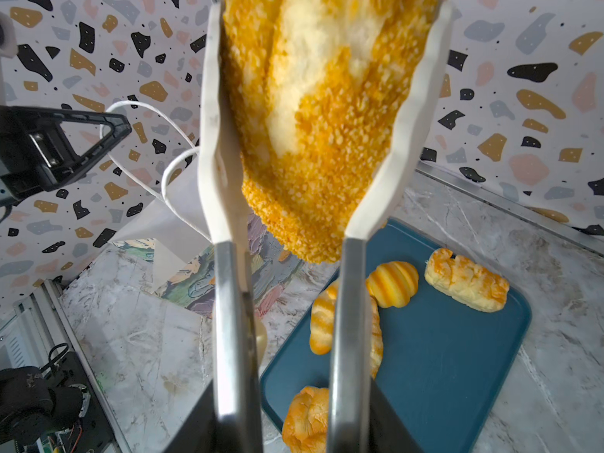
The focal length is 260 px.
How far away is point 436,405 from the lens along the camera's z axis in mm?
376

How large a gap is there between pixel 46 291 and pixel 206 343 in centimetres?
45.5

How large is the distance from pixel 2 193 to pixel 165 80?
0.512 meters

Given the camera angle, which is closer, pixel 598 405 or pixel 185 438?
pixel 185 438

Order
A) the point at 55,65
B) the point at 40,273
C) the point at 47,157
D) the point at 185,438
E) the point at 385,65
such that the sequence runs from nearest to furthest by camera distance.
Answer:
the point at 185,438 → the point at 385,65 → the point at 47,157 → the point at 55,65 → the point at 40,273

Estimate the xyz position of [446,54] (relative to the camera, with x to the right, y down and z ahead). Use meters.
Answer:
(0.045, -0.051, 0.083)

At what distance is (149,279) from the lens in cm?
56.3

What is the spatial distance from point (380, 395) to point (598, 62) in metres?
0.448

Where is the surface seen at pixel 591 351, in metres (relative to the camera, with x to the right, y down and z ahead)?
(0.402, 0.162, 0.379)

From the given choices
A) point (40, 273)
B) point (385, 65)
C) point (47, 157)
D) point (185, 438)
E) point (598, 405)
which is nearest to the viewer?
point (185, 438)

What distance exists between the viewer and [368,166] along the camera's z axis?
96mm

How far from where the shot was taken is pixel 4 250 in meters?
0.531

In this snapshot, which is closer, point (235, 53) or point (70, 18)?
point (235, 53)

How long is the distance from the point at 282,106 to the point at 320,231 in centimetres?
5.1

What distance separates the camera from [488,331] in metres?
0.406

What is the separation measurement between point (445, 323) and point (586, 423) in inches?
7.08

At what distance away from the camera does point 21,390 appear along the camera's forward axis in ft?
1.202

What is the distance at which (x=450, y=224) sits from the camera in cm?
49.6

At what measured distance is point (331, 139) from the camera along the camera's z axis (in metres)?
0.094

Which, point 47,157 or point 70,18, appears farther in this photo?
point 70,18

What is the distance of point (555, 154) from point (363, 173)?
0.476 metres

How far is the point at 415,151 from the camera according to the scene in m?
0.082

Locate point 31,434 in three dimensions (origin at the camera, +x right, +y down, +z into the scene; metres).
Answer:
(-0.405, 0.290, 0.374)
